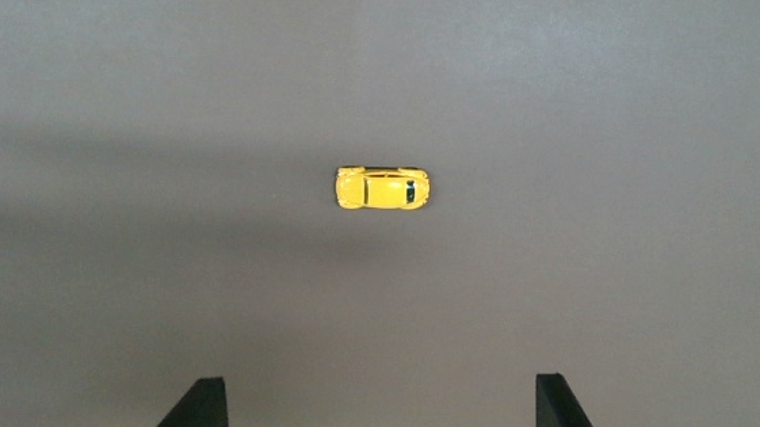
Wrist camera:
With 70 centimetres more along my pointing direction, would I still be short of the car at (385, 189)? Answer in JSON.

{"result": false}

